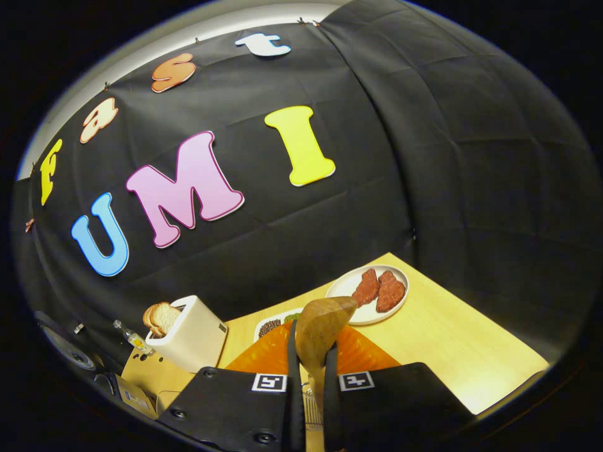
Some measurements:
real distance the spoon near [320, 322] to the point at [201, 360]	0.464 m
the spoon near [320, 322] z distance from camera	0.085 m
the point at [309, 299] depth	0.528 m
closer to viewer the point at [168, 187] vs the point at [362, 196]	The point at [168, 187]
sensor-to-point at [274, 138] distance	0.594 m
